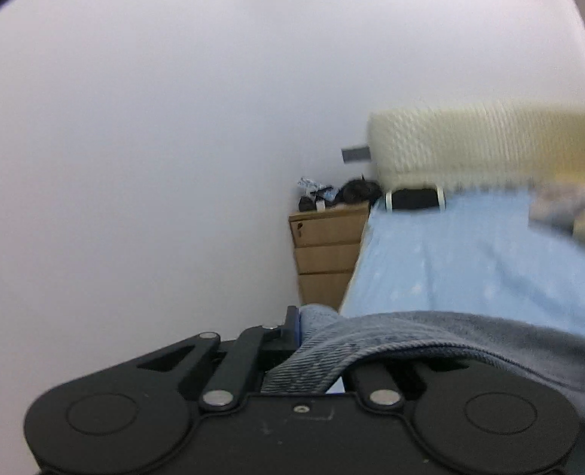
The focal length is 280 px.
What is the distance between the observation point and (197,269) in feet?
2.539

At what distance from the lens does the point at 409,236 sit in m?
0.870

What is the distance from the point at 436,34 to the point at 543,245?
1.381 m

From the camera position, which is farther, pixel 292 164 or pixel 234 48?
pixel 292 164

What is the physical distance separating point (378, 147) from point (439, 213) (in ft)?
1.954

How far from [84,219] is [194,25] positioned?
2.477 feet

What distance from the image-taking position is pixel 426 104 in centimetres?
135.8

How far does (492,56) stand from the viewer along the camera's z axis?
109.7 cm

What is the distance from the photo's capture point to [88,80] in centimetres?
42.0

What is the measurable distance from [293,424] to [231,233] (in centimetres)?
91.8

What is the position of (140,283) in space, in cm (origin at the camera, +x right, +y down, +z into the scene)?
(-35.0, 10.2, 57.9)

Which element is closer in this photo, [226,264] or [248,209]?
[226,264]

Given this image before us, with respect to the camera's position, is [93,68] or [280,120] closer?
[93,68]

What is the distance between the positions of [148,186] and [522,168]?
173.6cm

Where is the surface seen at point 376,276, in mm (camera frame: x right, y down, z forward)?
(198, 92, 649)

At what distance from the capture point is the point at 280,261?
1.267 metres

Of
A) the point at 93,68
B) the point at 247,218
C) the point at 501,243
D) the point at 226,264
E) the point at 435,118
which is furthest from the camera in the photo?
the point at 435,118

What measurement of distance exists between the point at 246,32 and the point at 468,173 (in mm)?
1344

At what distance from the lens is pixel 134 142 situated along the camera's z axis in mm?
572

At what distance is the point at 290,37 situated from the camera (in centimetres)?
144.9

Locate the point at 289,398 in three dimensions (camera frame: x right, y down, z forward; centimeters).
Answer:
(-0.1, 3.8, 5.9)

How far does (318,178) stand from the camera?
169.4cm

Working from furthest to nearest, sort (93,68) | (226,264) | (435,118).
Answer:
(435,118) → (226,264) → (93,68)
